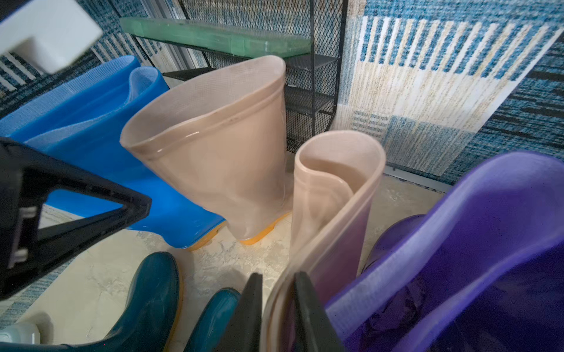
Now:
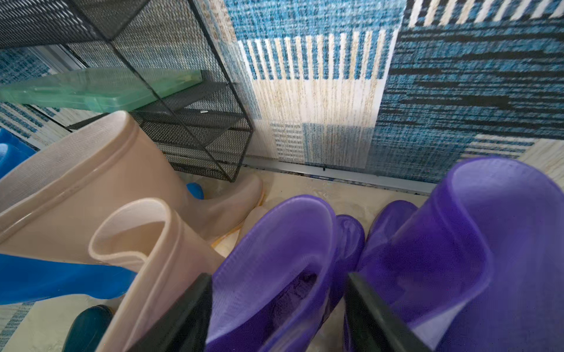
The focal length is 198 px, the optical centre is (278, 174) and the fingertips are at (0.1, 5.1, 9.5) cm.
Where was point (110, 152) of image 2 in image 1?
[272, 91]
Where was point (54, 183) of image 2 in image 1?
[224, 108]
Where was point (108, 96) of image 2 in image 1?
[258, 39]
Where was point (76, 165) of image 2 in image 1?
[247, 94]
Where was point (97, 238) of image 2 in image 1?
[302, 154]
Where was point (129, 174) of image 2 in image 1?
[269, 121]
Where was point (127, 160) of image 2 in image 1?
[276, 105]
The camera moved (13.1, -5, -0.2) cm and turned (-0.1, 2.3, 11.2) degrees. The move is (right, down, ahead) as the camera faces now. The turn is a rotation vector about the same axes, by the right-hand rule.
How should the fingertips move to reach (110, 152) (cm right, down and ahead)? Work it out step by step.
Match in image 1: (272, 91)
Lens distortion: small
Without the rotation = (272, 91) rotated by (0.1, -2.3, -11.2) degrees = (248, 94)
Shift in x = 248 - 110 = 138 px
Pixels from centre = 248 - 278 = -30 px
Depth = (focal length * move right - pixels from centre * move ahead) / shift = (198 * 13.1 - (-30) * (-0.2)) / 138 = (2593.8 - 6) / 138 = 2587.8 / 138 = 18.8 cm
Right of the camera ~ -16.0 cm
Down from the camera ~ -1.9 cm
From the fingertips = (right, down, depth) - fingertips = (-16.0, -1.9, 18.8) - (0.1, 5.1, 9.5) = (-16.1, -7.0, 9.3) cm
Would closing now pinch that exact spot? no
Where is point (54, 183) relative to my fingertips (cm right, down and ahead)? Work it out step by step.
Match in image 1: (224, 108)
Lens distortion: small
Without the rotation = (224, 108) rotated by (0.1, -2.3, -11.2) degrees = (203, 119)
Shift in x = 203 - 54 = 149 px
Pixels from centre = 203 - 278 = -75 px
Depth = (focal length * move right - pixels from centre * move ahead) / shift = (198 * 13.1 - (-75) * (-0.2)) / 149 = (2593.8 - 15) / 149 = 2578.8 / 149 = 17.3 cm
Right of the camera = (x - centre x) * depth / focal length = (54 - 278) * 17.3 / 198 = -19.6 cm
Down from the camera = (y - centre y) * depth / focal length = (183 - 174) * 17.3 / 198 = 0.8 cm
From the fingertips = (right, down, depth) - fingertips = (-19.6, 0.8, 17.3) - (0.1, 5.1, 9.5) = (-19.7, -4.3, 7.8) cm
Would closing now pinch that exact spot? no
